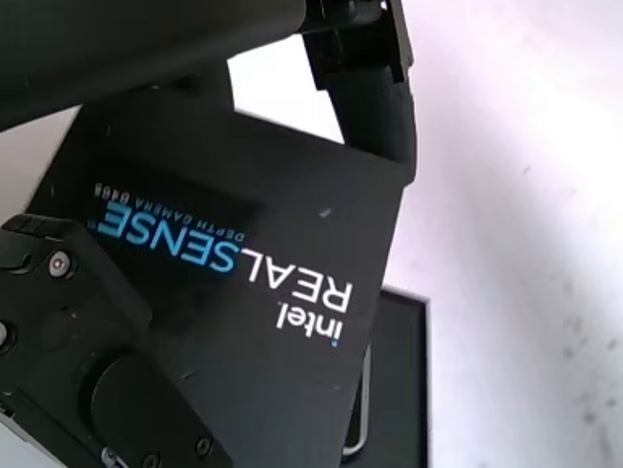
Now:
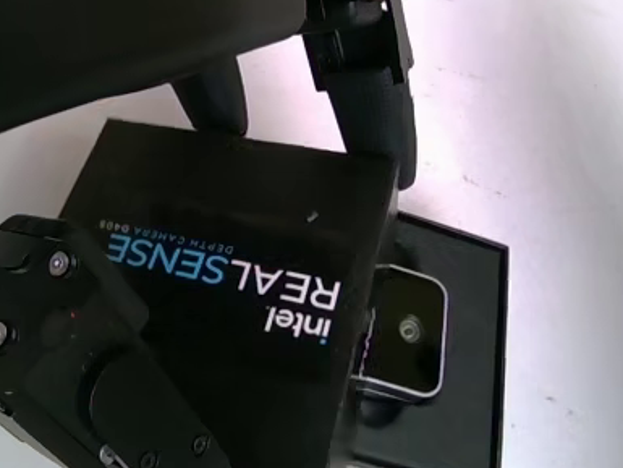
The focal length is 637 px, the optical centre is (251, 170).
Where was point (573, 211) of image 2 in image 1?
[487, 283]
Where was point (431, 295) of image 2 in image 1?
hidden
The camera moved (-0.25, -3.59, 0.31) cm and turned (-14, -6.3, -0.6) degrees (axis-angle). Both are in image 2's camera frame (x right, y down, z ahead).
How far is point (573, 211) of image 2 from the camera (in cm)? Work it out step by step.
Same point in image 1: (487, 283)
Lens distortion: small
Without the rotation = (487, 283) rotated by (14, 6.3, 0.6) degrees = (566, 131)
Disparity in y = 131 - 211 = -80 px
Pixels from centre = 131 - 170 = -39 px
Depth = (focal length * move down - pixels from centre * move ahead) / disparity = (637 * (-3.59) - (-39) * 0.31) / (-80) = (-2286.83 - (-12.09)) / (-80) = -2274.74 / (-80) = 28.4 cm
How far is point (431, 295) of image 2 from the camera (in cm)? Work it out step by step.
Same point in image 1: hidden, so can't triangulate
Depth: about 20.9 cm
